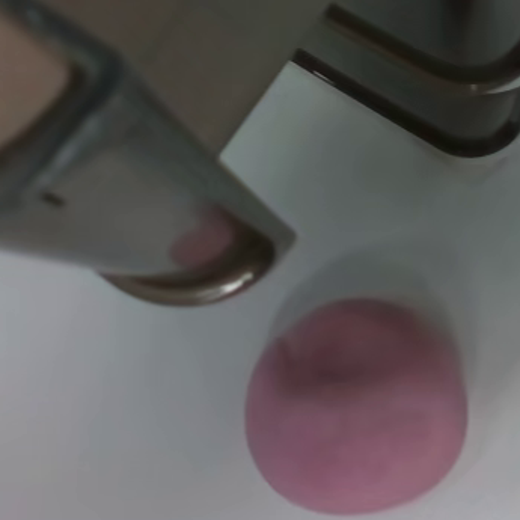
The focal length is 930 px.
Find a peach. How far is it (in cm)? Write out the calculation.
Position in the image: (354, 406)
Opposite edges: (244, 417), (466, 395)
Span in the image = sqrt((466 - 244)^2 + (417 - 395)^2) = 223 px
True span ≈ 7.7 cm
Distance = focal length * true span / span in the image = 930 * 7.7 / 223 = 32.1 cm
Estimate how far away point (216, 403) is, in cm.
34.0
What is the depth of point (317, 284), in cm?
33.5
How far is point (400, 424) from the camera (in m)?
0.316
